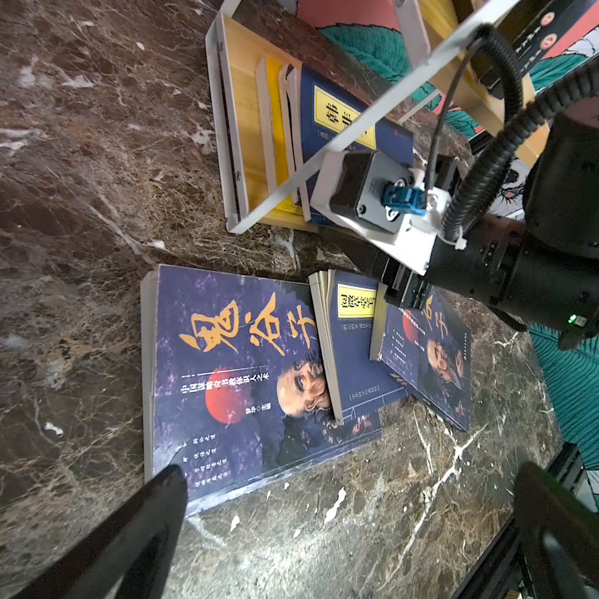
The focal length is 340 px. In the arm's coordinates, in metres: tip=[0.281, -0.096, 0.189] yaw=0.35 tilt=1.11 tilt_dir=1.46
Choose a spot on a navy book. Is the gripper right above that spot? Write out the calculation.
Navy book: at (239, 421)
Spot straight below the gripper: (154, 479)
Error right in the picture ≈ 0.044 m
Error up in the picture ≈ 0.034 m
Picture right, in the arm's axes = (cos(yaw), sin(yaw)) = (cos(0.35), sin(0.35)) = (0.939, 0.343)
Picture up, in the arm's axes = (-sin(yaw), cos(yaw)) = (-0.343, 0.939)
Move = error right × picture right + error up × picture up = 0.044 × (0.939, 0.343) + 0.034 × (-0.343, 0.939) = (0.030, 0.047) m
New position = tip + move = (0.281, -0.096) + (0.030, 0.047) = (0.311, -0.049) m
Distance to move = √(0.030² + 0.047²) = 0.056 m
Lined up (within 0.02 m)? 0.056 ≥ 0.02, so no
